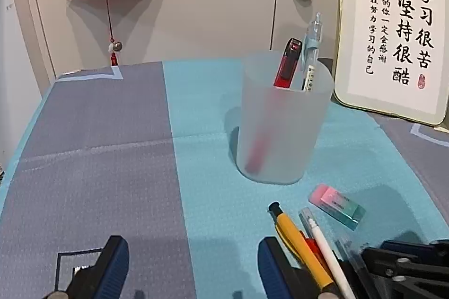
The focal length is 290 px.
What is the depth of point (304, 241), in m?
0.197
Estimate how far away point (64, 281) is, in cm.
18.2
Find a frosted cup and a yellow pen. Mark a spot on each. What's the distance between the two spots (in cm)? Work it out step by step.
Frosted cup: pixel (280, 121), depth ≈ 19.9 cm
Yellow pen: pixel (291, 235), depth ≈ 20.2 cm
Difference across the image ≈ 8.3 cm
Depth difference = 20.2 - 19.9 = 0.3 cm
Distance = √(difference across the image² + depth difference²) = √(8.3² + 0.3²) = 8.3 cm
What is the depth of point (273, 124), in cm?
20.2
